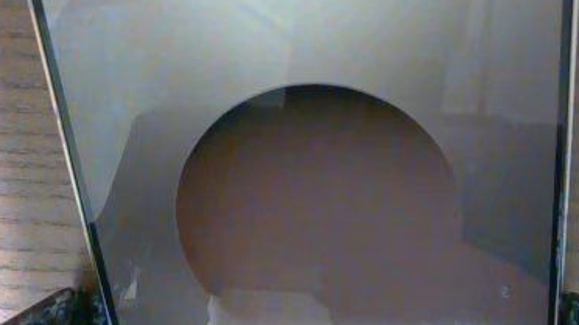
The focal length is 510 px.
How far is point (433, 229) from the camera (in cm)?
8.2
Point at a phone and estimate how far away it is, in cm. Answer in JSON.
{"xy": [305, 22], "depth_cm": 7.2}
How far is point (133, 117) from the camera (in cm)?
7.7
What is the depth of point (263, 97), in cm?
7.5
